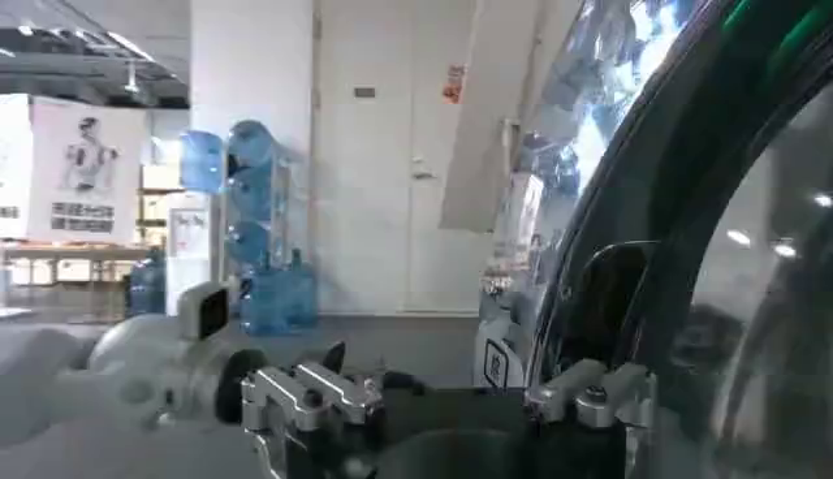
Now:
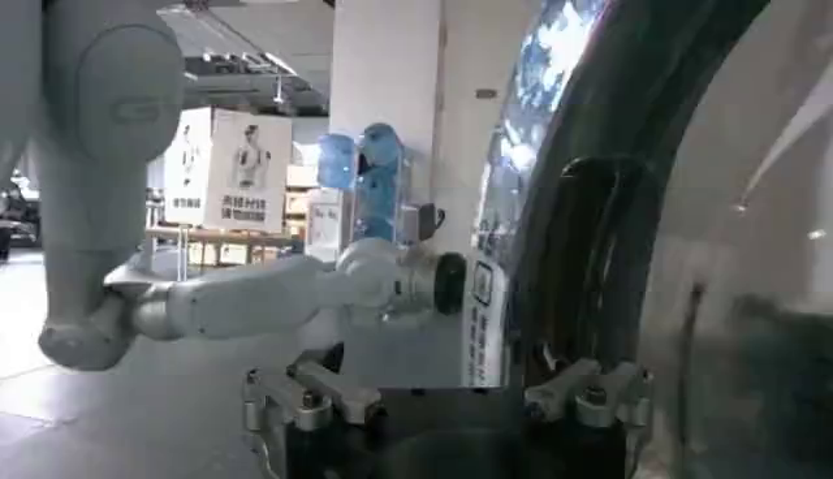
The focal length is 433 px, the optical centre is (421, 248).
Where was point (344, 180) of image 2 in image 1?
[211, 182]
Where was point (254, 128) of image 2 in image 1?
[92, 121]
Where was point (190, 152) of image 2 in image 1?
[2, 151]
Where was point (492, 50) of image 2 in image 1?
[370, 48]
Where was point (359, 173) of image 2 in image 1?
[229, 175]
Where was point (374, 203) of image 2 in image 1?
[247, 208]
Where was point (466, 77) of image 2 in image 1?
[344, 74]
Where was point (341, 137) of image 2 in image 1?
[206, 134]
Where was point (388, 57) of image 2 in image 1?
[258, 49]
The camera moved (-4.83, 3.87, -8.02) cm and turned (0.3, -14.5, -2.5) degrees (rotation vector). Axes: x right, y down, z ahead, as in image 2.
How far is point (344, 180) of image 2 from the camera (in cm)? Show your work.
In image 1: (211, 182)
Lens distortion: small
With the camera's turn undone = (211, 182) rotated by (-0.3, 14.5, 2.5) degrees = (337, 184)
Disparity in x = 337 − 344 = -7 px, too small to triangulate
Depth ≈ 329.2 cm
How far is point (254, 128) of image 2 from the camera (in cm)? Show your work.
In image 1: (92, 121)
Lens distortion: small
With the camera's turn undone = (92, 121) rotated by (-0.3, 14.5, 2.5) degrees = (245, 130)
Disparity in x = 245 − 254 = -9 px, too small to triangulate
Depth ≈ 316.2 cm
